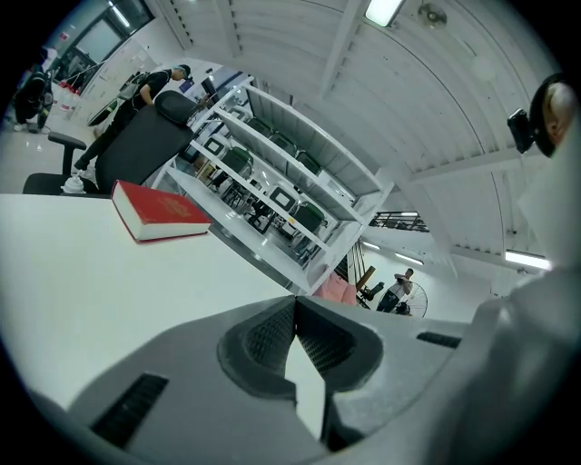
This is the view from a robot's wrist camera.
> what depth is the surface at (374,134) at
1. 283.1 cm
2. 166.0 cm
2. 166.0 cm
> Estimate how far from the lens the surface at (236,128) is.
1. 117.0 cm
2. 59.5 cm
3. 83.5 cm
1. 117.0 cm
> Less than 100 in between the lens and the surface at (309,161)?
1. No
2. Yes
2. Yes
